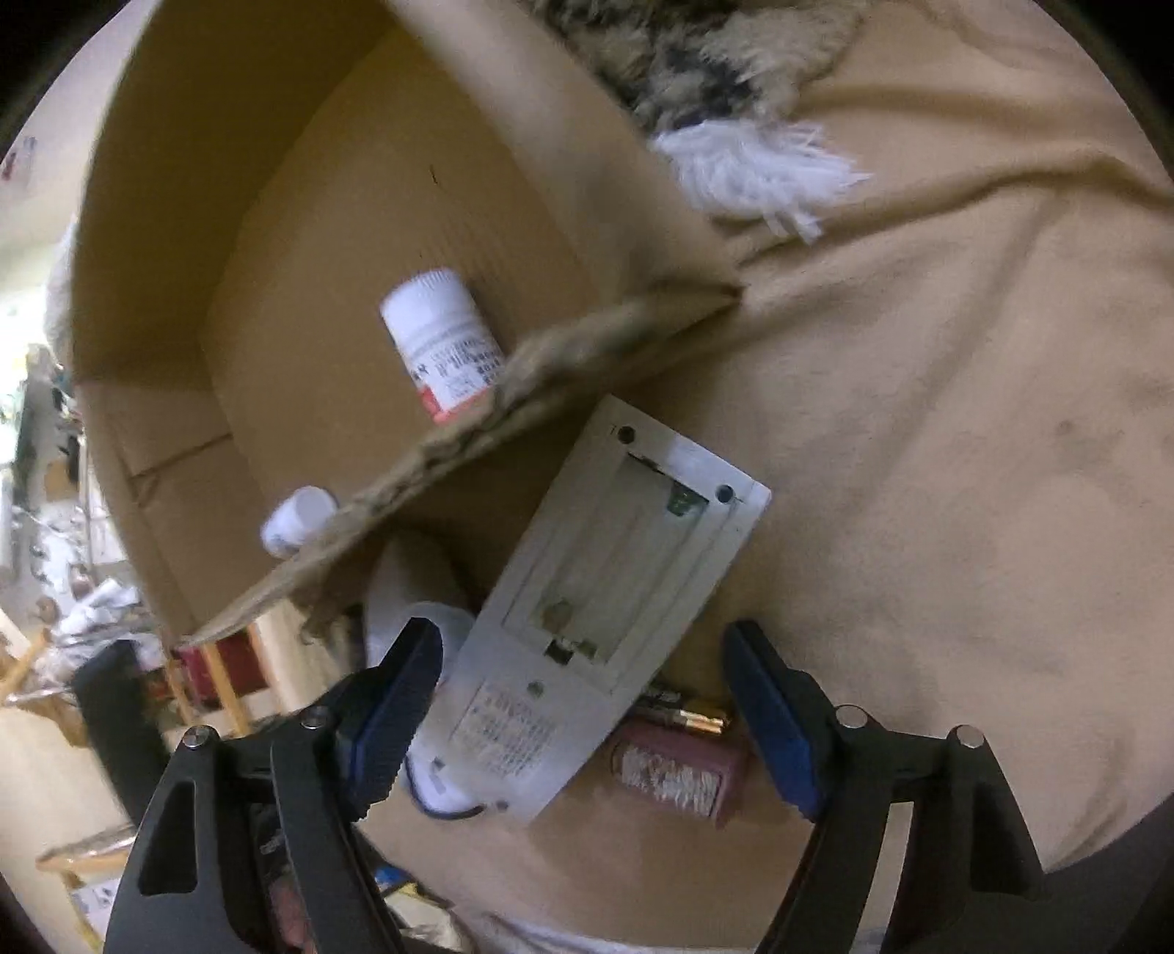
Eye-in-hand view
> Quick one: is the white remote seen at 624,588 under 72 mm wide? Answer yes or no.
Yes.
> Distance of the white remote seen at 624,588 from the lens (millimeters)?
92 mm.
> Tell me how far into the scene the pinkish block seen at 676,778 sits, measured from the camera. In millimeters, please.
104 mm.
